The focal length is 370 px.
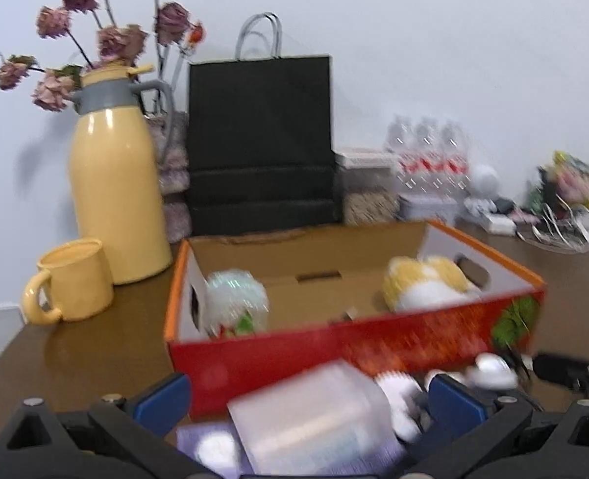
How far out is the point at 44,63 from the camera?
23.91 inches

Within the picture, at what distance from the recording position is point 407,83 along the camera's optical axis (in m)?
0.711

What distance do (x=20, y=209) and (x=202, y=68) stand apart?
1.801 ft

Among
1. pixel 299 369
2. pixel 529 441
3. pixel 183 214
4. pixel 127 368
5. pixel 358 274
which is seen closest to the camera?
pixel 529 441

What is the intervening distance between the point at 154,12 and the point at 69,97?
0.296 meters

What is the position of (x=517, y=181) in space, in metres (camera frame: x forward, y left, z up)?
(0.796, -0.561, 0.167)

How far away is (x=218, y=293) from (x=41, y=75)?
729 mm

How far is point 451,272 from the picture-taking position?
0.363 metres

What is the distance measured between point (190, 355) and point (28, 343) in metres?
0.284

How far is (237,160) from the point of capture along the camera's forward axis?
62.5 cm

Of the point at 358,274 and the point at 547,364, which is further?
the point at 358,274

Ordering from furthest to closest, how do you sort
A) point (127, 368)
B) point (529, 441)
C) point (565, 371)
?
point (127, 368) > point (565, 371) > point (529, 441)

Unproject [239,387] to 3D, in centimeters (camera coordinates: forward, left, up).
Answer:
(23.5, 3.9, -10.1)

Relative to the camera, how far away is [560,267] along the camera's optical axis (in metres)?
0.494

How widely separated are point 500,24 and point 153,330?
0.959 meters

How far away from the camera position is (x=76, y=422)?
76 mm

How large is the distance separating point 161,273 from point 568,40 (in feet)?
3.755

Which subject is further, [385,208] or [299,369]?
[385,208]

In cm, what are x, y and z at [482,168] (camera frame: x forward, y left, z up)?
(72.5, -41.2, 17.0)

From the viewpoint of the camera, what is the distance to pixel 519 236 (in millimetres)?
644

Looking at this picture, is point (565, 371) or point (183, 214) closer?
point (565, 371)

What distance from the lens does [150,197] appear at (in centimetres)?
49.9

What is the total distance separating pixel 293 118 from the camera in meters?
0.609
